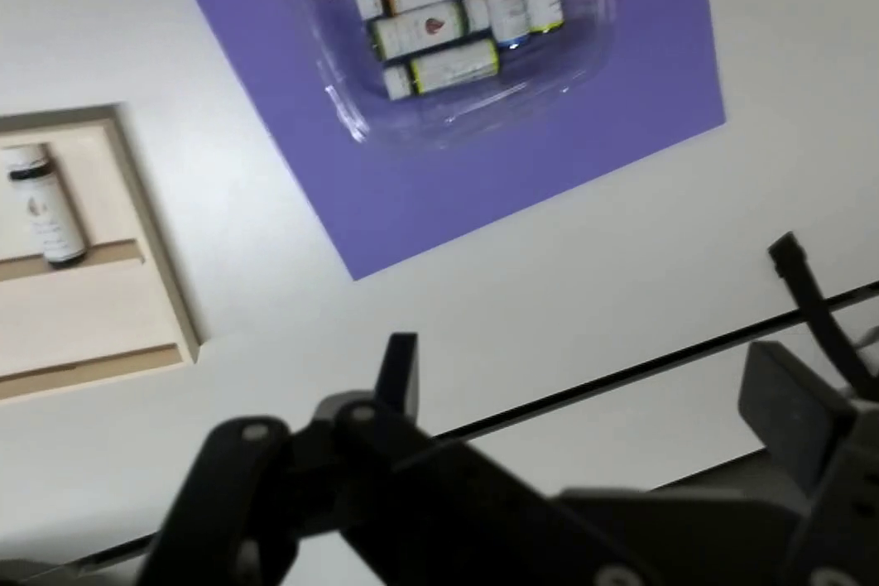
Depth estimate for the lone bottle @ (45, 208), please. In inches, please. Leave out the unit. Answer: 15.3
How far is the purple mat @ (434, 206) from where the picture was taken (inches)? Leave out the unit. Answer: 18.6
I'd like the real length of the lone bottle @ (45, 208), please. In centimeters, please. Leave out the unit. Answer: 8.1
